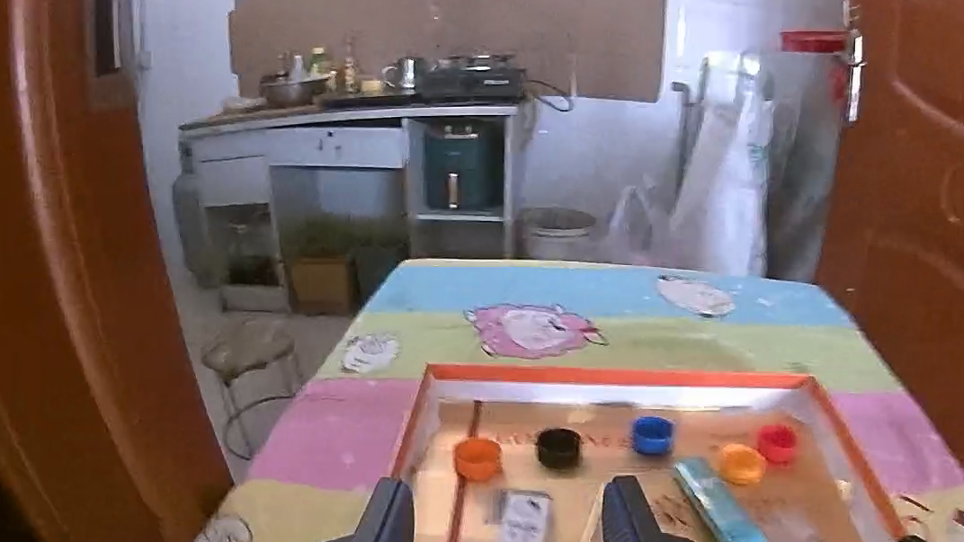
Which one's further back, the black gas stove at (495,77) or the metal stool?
the black gas stove
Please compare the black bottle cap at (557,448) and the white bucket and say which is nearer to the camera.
the black bottle cap
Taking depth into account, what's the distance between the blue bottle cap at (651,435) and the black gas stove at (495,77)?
~143.1 cm
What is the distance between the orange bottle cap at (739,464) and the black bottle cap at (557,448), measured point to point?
~11.9 cm
